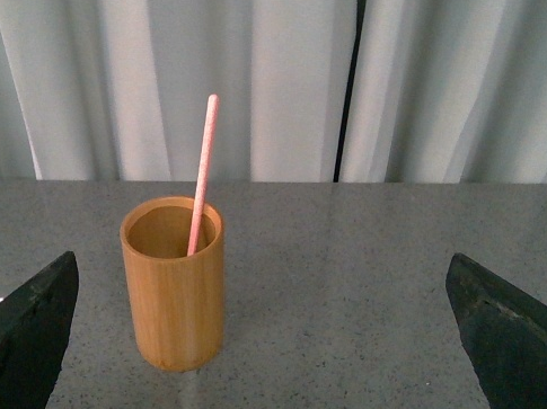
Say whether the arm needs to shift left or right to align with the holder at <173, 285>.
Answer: left
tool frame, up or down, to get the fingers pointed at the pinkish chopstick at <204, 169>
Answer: down
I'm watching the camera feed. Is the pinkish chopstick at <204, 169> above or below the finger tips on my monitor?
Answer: above
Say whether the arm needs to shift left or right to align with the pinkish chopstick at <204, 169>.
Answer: left
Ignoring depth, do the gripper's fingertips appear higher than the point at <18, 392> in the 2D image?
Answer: yes
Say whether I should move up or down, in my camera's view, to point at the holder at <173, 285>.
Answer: down
